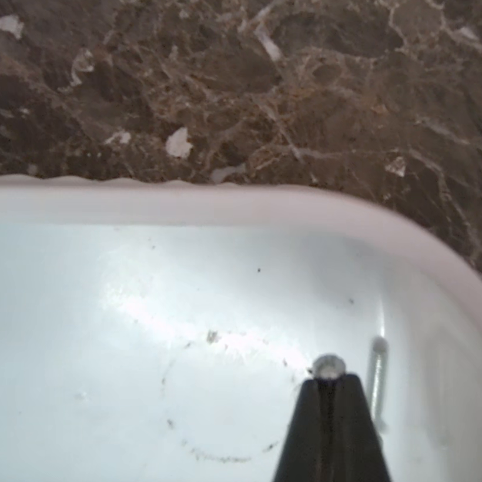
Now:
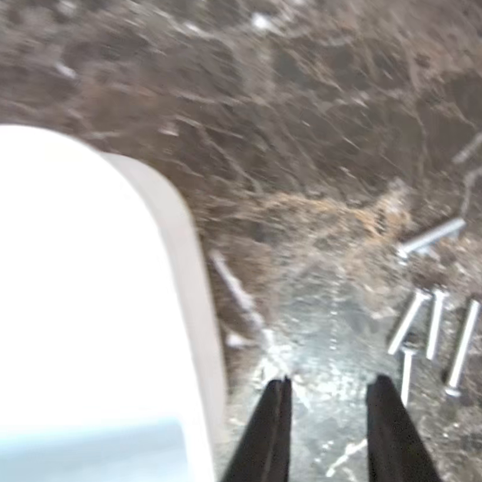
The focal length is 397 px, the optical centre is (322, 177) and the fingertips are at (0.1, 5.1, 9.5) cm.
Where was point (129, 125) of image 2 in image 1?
[342, 148]
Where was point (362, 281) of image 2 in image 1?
out of view
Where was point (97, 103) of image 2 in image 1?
[305, 107]
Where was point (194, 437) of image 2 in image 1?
out of view
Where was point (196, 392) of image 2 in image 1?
out of view
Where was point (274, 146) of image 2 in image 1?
out of view
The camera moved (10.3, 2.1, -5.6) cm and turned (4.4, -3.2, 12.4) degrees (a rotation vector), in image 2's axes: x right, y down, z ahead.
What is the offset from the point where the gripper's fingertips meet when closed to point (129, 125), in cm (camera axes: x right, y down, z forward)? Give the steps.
Same point in image 1: (342, 148)
Lens distortion: small
With the camera's turn undone = (342, 148) rotated by (-4.4, 3.2, -12.4) degrees = (361, 172)
Disparity in x = 361 - 129 = 232 px
Pixels from centre = 361 - 322 = 39 px
Depth = (focal length * move right - pixels from centre * move ahead) / disparity = (397 * 10.3 - 39 * (-5.6)) / 232 = (4089.1 - (-218.4)) / 232 = 4307.5 / 232 = 18.6 cm
Right of the camera = (x - centre x) * depth / focal length = (129 - 322) * 18.6 / 397 = -9.0 cm
Down from the camera = (y - centre y) * depth / focal length = (125 - 177) * 18.6 / 397 = -2.4 cm
Offset = (right, down, depth) - fingertips = (-9.0, -2.4, 18.6) - (0.1, 5.1, 9.5) = (-9.1, -7.5, 9.1) cm
Between the fingers? no
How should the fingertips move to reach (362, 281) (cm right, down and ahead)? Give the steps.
Same point in image 1: out of view, so can't triangulate
Depth by eye ≈ 18.9 cm
Right of the camera ≈ 1.9 cm
Down from the camera ≈ 4.6 cm
Offset = (right, down, depth) - fingertips = (1.9, 4.6, 18.9) - (0.1, 5.1, 9.5) = (1.8, -0.5, 9.4) cm
Between the fingers? no
